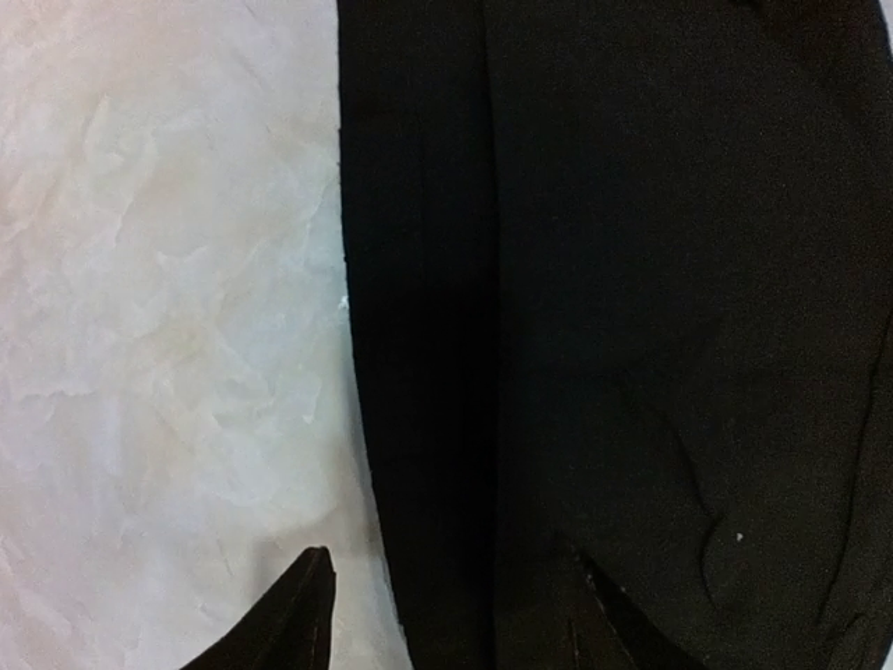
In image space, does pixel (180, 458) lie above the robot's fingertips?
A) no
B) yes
B) yes
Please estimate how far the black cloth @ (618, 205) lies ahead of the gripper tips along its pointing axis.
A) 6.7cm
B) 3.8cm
A) 6.7cm
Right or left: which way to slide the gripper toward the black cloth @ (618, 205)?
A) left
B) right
B) right
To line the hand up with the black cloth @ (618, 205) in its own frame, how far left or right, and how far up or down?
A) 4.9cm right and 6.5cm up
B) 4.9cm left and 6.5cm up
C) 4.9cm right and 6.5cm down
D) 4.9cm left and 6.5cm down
A) 4.9cm right and 6.5cm up
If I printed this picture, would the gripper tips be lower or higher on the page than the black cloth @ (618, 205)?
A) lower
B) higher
A) lower
